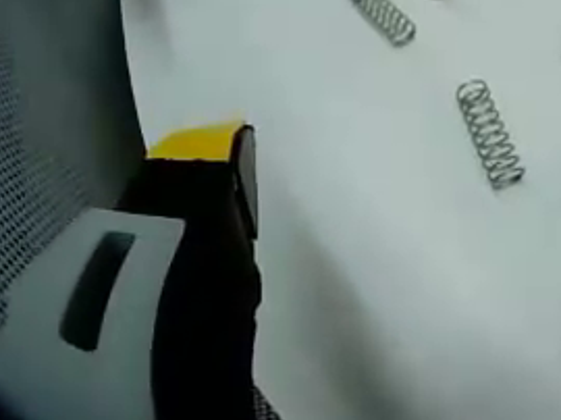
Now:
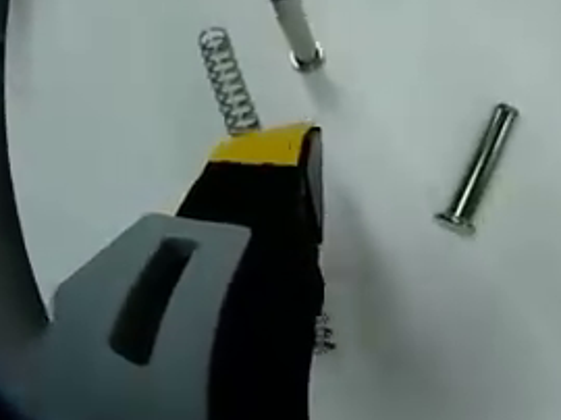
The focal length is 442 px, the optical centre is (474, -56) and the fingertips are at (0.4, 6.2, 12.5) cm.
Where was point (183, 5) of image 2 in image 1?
out of view
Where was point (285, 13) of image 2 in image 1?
out of view
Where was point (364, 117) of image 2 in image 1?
[491, 21]
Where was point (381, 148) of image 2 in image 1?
[508, 38]
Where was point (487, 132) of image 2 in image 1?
out of view
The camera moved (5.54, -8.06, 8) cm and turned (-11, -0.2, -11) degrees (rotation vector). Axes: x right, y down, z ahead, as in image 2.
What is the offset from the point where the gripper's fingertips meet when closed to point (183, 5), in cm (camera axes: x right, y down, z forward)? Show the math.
Same point in image 1: out of view, so can't triangulate
Estimated depth: about 19.6 cm
Right of the camera: about -15.4 cm
Down from the camera: about 3.2 cm
From the fingertips = (right, down, depth) - fingertips = (-15.4, 3.2, 19.6) - (0.4, 6.2, 12.5) = (-15.8, -3.0, 7.1) cm
Between the fingers? no
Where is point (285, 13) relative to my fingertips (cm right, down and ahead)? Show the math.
Same point in image 1: out of view, so can't triangulate
Estimated depth: about 15.5 cm
Right of the camera: about -7.2 cm
Down from the camera: about 2.6 cm
From the fingertips = (right, down, depth) - fingertips = (-7.2, 2.6, 15.5) - (0.4, 6.2, 12.5) = (-7.6, -3.6, 3.0) cm
Between the fingers? no
